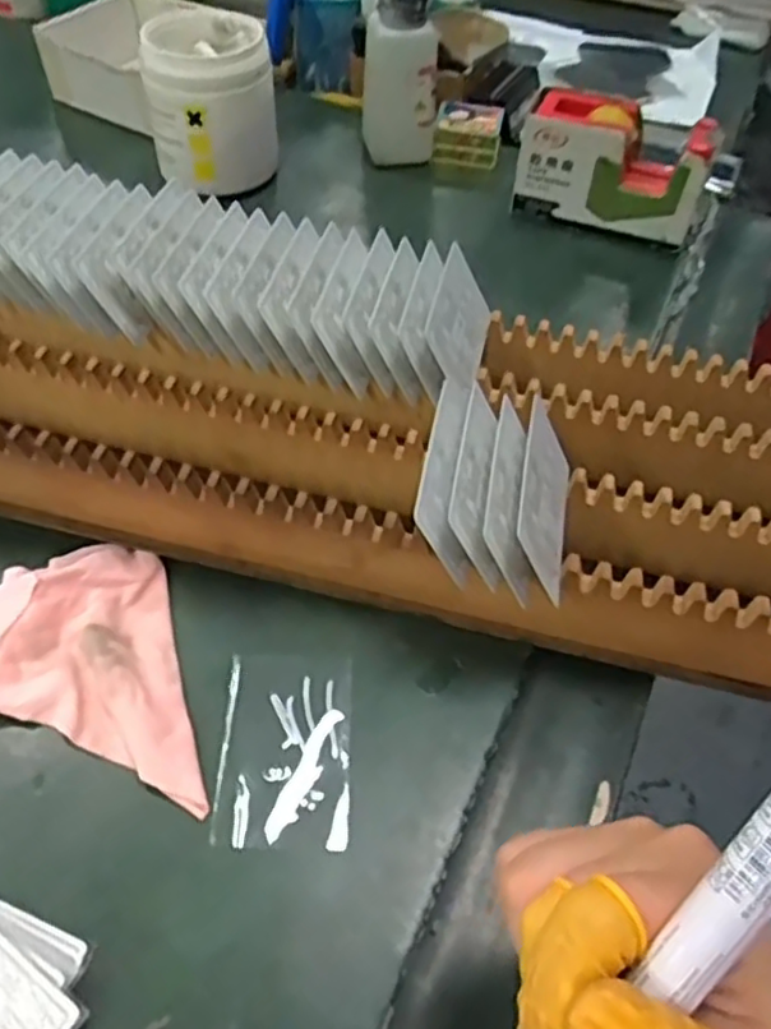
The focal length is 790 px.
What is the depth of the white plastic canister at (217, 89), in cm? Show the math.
Opposite edges: (209, 7), (209, 196)
True size ≈ 14.7 cm
Size in pixels = 196 - 7 = 189 px
Depth = focal length · true size / size in pixels = 790 · 14.7 / 189 = 61.4 cm
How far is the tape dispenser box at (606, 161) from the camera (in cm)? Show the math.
Opposite edges: (520, 143), (705, 185)
True size ≈ 14.3 cm
Size in pixels = √((705 - 520)² + (185 - 143)²) = 190 px
Depth = focal length · true size / size in pixels = 790 · 14.3 / 190 = 59.5 cm
